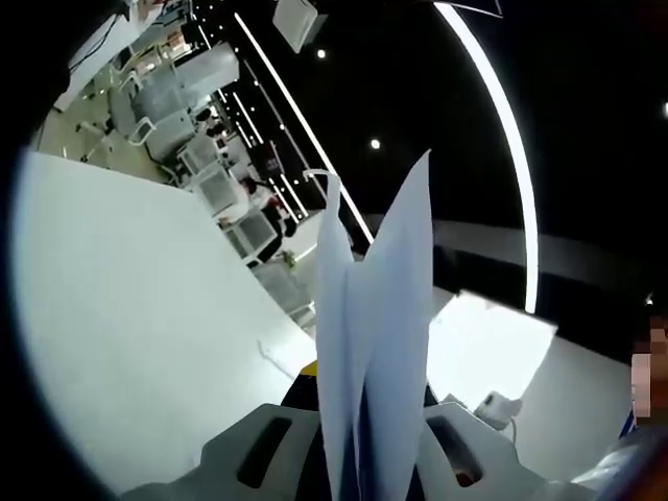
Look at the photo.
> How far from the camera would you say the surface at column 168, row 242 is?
0.303 metres
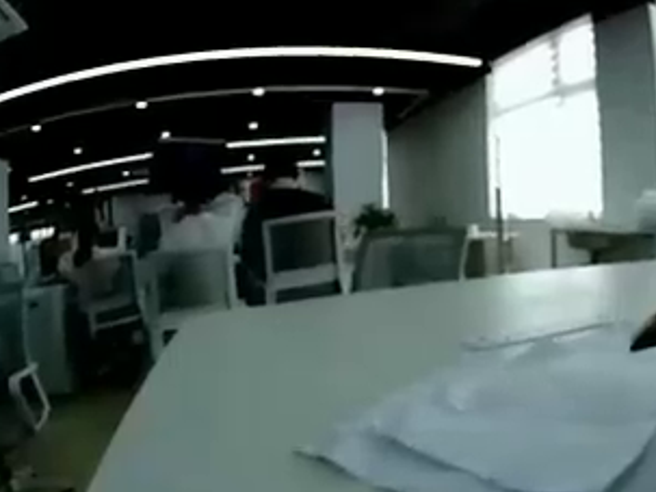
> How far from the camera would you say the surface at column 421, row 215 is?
6.402 metres
